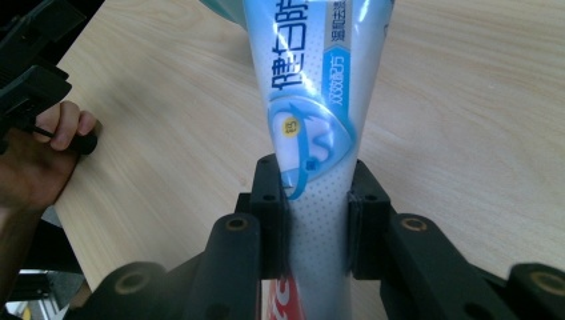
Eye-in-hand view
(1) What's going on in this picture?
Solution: A black gripper holds a blue and white toothpaste tube over a light wood surface, with a person's hand visible at the left.
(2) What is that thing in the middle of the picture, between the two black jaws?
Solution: A toothpaste tube
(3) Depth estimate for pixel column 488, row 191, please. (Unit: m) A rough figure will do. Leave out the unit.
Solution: 0.14
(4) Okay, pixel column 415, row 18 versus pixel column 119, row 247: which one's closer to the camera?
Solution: pixel column 415, row 18
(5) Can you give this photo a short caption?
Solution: Gripper holding a toothpaste tube
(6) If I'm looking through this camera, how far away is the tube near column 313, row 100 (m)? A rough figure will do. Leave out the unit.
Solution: 0.08
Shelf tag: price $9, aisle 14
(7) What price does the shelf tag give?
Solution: $9
